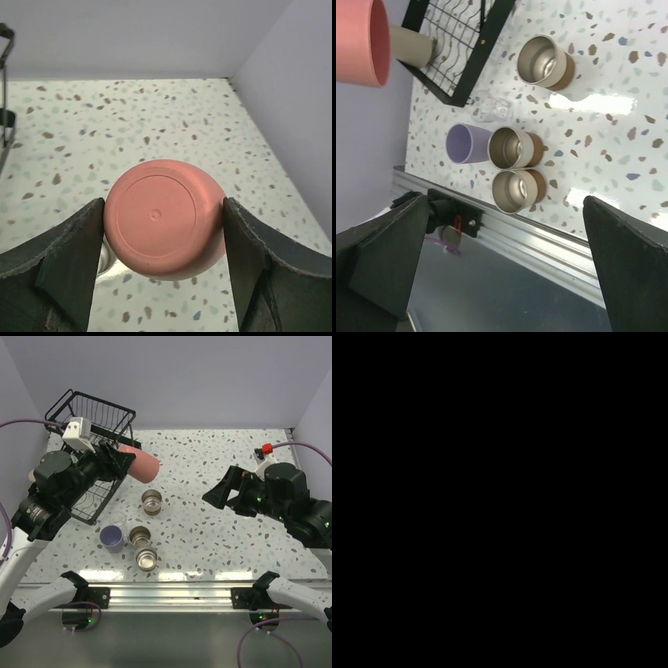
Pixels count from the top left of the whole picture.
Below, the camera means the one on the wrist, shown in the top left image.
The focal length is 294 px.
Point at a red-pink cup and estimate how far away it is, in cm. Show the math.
Position in the image: (163, 215)
Edge pixels: (163, 159), (165, 279)
Size in the image = sqrt((165 - 163)^2 + (279 - 159)^2) = 120 px
Actual size: about 5.5 cm
Distance from the camera = focal length * actual size / size in the image = 294 * 5.5 / 120 = 13.5 cm
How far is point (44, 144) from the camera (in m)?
0.581
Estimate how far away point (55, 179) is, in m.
0.552
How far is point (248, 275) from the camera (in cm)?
9.6
